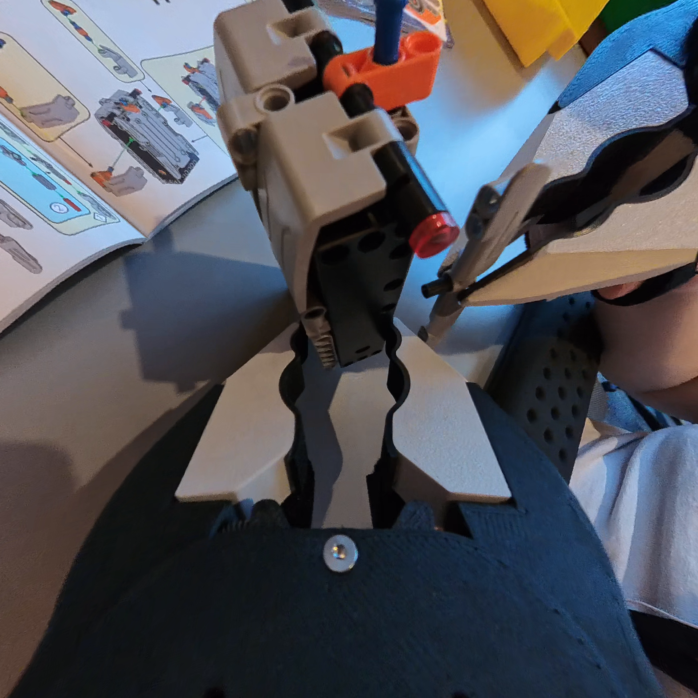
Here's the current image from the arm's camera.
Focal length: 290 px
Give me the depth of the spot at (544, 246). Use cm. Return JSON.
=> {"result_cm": 8.6}
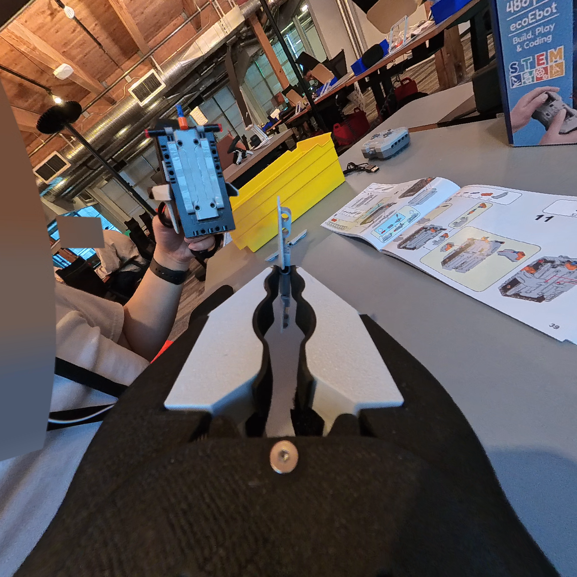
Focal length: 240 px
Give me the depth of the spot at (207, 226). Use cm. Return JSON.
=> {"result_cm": 27.4}
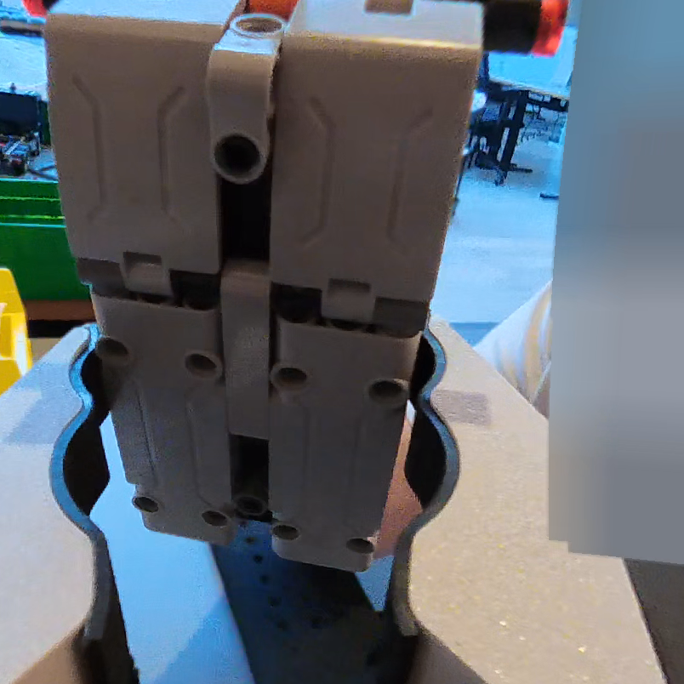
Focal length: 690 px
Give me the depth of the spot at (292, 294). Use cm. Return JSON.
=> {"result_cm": 10.8}
